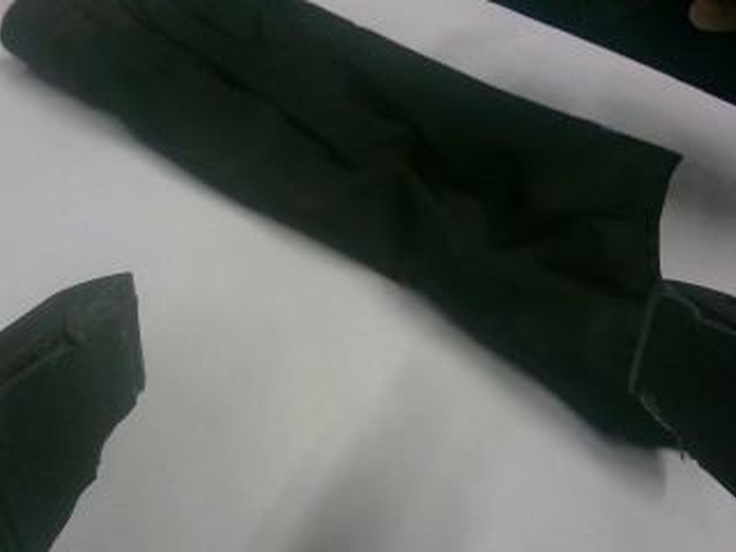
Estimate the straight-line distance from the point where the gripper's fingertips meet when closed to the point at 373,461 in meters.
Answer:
0.069

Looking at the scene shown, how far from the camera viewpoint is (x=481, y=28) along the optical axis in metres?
0.414

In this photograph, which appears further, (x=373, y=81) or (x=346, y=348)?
(x=373, y=81)

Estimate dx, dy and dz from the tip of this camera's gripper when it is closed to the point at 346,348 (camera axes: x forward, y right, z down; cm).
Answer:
(7.1, -1.2, 1.9)

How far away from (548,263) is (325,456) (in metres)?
0.117

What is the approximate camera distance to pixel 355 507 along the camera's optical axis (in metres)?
0.149

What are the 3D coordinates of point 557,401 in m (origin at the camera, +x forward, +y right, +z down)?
(0.194, 0.072, 0.048)

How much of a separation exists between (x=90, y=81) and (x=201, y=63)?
5.5 cm

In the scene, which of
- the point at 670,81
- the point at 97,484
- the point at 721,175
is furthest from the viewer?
the point at 670,81

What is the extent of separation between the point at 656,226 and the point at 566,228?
2.20 inches

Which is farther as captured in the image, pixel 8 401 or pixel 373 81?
pixel 373 81

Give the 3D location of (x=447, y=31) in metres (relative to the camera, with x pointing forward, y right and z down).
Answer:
(0.395, 0.062, -0.193)

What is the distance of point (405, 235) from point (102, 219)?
12.4cm

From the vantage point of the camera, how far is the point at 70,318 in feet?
0.225

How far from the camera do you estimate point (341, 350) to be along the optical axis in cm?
18.3

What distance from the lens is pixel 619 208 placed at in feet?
0.875

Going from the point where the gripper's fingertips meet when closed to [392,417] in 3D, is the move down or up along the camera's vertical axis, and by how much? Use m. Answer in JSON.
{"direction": "down", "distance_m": 0.041}

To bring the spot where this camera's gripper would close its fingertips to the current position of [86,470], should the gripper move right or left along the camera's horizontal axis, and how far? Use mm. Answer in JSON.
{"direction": "left", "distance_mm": 44}

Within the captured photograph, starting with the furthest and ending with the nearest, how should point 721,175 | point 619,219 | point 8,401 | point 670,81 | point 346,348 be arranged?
point 670,81, point 721,175, point 619,219, point 346,348, point 8,401

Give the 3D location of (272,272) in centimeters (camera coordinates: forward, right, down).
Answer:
(19.9, -3.9, -0.1)

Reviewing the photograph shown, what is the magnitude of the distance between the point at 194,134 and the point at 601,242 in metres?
0.198

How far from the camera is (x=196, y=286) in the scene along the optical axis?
0.186 metres

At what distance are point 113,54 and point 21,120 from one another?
5.3cm

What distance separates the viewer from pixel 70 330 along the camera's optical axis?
67 millimetres

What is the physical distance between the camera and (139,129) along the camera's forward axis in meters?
0.228

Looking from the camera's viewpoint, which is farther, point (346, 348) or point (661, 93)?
point (661, 93)

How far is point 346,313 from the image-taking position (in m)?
0.194
